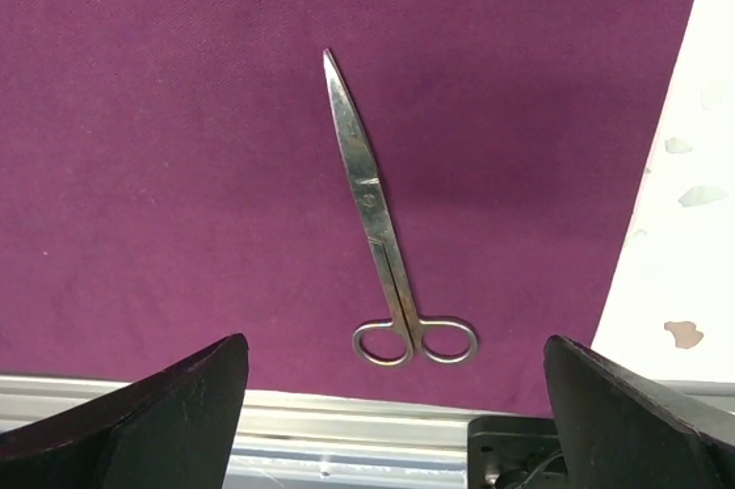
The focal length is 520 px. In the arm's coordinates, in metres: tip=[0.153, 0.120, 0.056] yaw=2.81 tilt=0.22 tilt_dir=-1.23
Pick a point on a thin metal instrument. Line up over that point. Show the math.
Thin metal instrument: pixel (406, 323)
Going straight down, the gripper lands at: (415, 248)
Gap right in the image ≈ -0.003 m
Gap up in the image ≈ -0.038 m
Image right, in the arm's axes = (cos(yaw), sin(yaw)) = (cos(2.81), sin(2.81)) = (-0.946, 0.326)
Image up, in the arm's axes = (-sin(yaw), cos(yaw)) = (-0.326, -0.946)
Move = gap right · image right + gap up · image up = -0.003 · (-0.946, 0.326) + (-0.038) · (-0.326, -0.946) = (0.015, 0.035) m
Target = tip + move = (0.153, 0.120) + (0.015, 0.035) = (0.168, 0.155) m
Length of the move = √(0.015² + 0.035²) = 0.038 m
Lined up before the move (within 0.02 m)? 0.038 ≥ 0.02, so no
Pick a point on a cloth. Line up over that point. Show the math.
Cloth: pixel (163, 206)
Going straight down, the gripper lands at: (415, 248)
Gap right in the image ≈ -0.092 m
Gap up in the image ≈ 0.012 m
Image right, in the arm's axes = (cos(yaw), sin(yaw)) = (cos(2.81), sin(2.81)) = (-0.946, 0.326)
Image up, in the arm's axes = (-sin(yaw), cos(yaw)) = (-0.326, -0.946)
Move = gap right · image right + gap up · image up = -0.092 · (-0.946, 0.326) + 0.012 · (-0.326, -0.946) = (0.083, -0.041) m
Target = tip + move = (0.153, 0.120) + (0.083, -0.041) = (0.236, 0.079) m
Length of the move = √(0.083² + (-0.041)²) = 0.093 m
Lined up before the move (within 0.02 m)? 0.093 ≥ 0.02, so no
